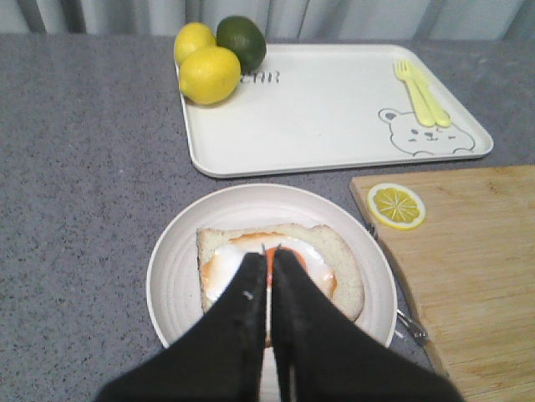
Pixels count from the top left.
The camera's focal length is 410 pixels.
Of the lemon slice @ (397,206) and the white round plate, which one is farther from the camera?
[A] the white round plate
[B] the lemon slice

B

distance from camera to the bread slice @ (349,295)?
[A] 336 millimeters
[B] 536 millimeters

A

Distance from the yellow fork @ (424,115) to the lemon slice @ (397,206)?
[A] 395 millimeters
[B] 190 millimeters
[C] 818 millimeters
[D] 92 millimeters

B

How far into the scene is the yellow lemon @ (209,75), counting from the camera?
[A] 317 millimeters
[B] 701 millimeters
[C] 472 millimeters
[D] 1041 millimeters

C

